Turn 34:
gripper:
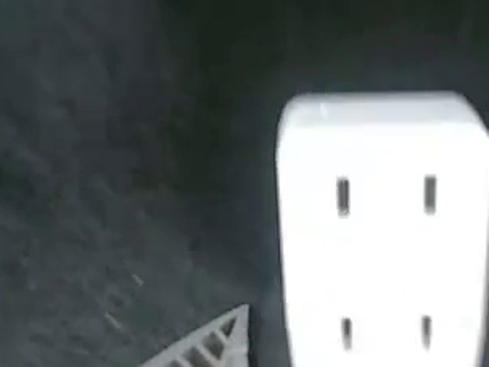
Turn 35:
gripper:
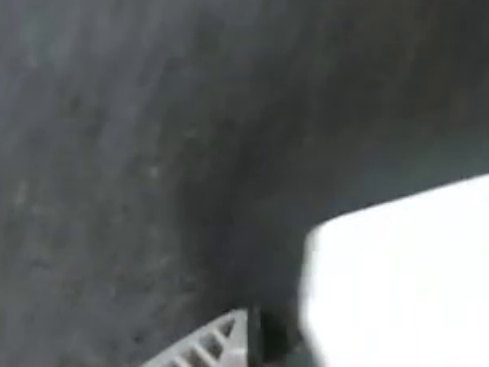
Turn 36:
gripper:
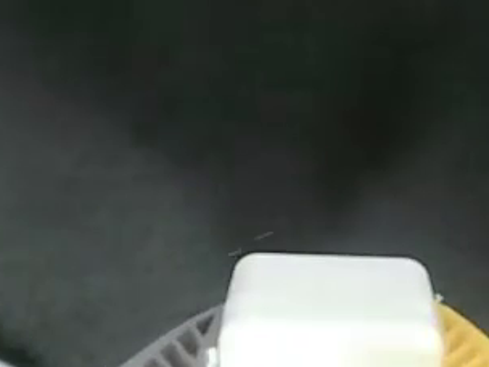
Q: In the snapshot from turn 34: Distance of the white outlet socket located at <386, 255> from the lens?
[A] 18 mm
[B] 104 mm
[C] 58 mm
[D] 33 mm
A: B
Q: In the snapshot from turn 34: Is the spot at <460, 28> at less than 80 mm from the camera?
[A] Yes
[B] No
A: B
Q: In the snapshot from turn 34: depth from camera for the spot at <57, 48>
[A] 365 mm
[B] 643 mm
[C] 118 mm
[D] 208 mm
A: C
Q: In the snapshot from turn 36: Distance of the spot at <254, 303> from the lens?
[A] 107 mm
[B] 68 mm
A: A
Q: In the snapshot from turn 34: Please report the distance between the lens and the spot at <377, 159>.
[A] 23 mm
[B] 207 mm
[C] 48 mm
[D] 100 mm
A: D
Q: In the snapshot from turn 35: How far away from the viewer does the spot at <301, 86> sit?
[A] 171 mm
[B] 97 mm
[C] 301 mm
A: B
